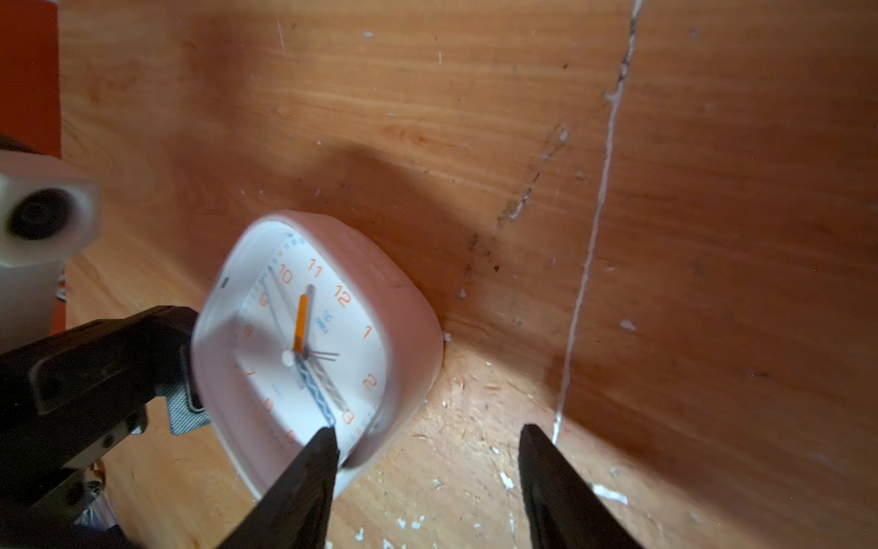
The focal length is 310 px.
Which way must you shift to be aligned with the clock: left or right? Answer in a sentence.
Answer: To reach the clock, the hand has to go left.
What is the projected distance from the fingertips to the clock along the approach direction? Answer in a sentence.
Answer: Only counting the approach direction, the clock is forward of the fingertip plane by 4.6 centimeters.
